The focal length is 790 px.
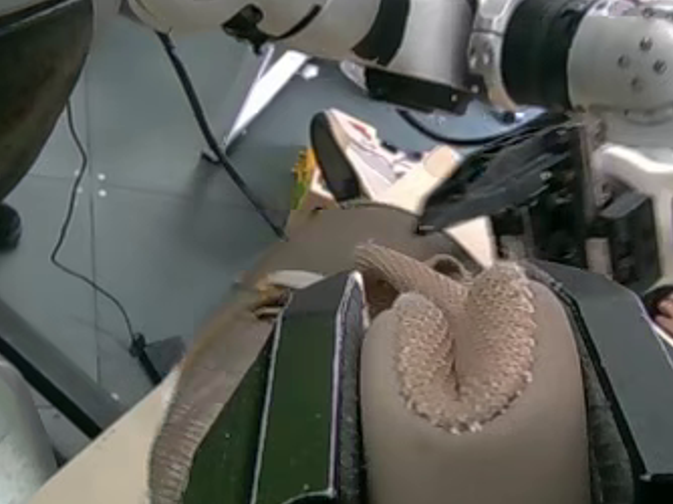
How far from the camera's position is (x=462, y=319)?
0.261 feet

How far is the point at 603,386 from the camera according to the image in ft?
0.217

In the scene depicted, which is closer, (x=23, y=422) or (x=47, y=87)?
(x=47, y=87)

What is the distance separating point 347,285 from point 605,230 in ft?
0.652

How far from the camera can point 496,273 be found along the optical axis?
0.080m

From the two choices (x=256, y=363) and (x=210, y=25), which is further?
(x=210, y=25)

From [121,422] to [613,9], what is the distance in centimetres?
34.0

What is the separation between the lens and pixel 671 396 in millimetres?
63

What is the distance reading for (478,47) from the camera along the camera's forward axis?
41.6 cm

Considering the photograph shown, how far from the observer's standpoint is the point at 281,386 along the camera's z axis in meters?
0.069

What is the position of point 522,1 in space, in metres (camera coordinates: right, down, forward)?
(0.096, -0.130, 0.404)

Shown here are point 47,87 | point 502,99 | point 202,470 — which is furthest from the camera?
point 502,99

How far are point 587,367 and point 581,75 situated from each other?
1.114 feet

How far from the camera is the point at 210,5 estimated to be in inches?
13.13

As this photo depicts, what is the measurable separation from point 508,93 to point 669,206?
0.562ft

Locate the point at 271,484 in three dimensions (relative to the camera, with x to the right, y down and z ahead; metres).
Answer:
(-0.005, 0.018, 0.060)

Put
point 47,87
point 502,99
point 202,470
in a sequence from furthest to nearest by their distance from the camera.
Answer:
point 502,99 > point 47,87 > point 202,470

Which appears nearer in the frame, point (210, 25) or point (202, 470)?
point (202, 470)

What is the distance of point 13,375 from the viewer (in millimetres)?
574

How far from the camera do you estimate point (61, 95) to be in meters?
0.307

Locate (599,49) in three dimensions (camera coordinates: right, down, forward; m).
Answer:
(0.126, -0.097, 0.372)
